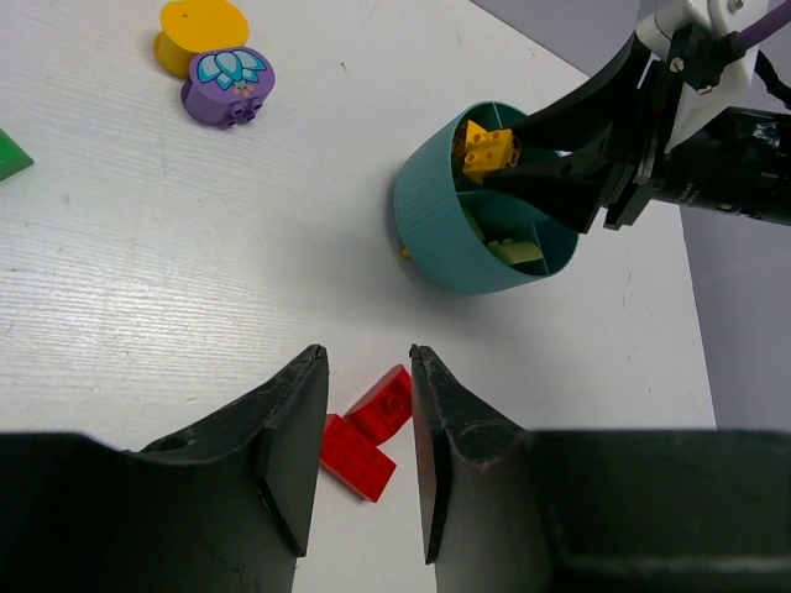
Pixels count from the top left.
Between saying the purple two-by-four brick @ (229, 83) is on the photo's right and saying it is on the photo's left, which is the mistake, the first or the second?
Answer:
the first
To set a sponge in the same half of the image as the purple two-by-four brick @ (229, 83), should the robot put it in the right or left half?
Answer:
left
